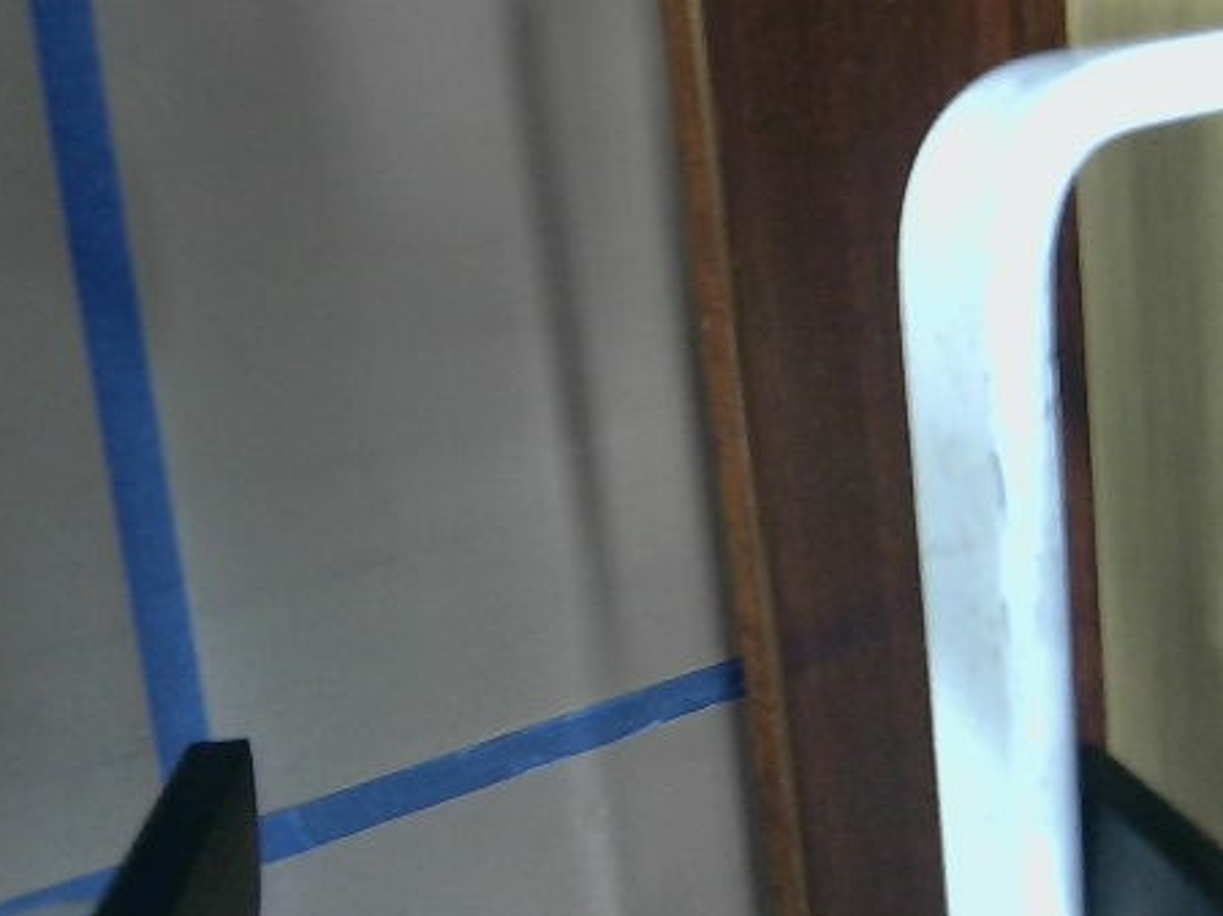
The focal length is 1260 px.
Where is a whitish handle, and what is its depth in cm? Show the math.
Pixel: (990, 466)
Edge pixels: (940, 853), (1094, 49)
Span in the image = sqrt((1094 - 940)^2 + (853 - 49)^2) = 819 px
True span ≈ 8.8 cm
Depth = focal length * true span / span in the image = 1260 * 8.8 / 819 = 13.5 cm
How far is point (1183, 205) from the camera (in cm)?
13.9
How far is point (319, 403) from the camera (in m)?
0.25
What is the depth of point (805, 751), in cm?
27.3
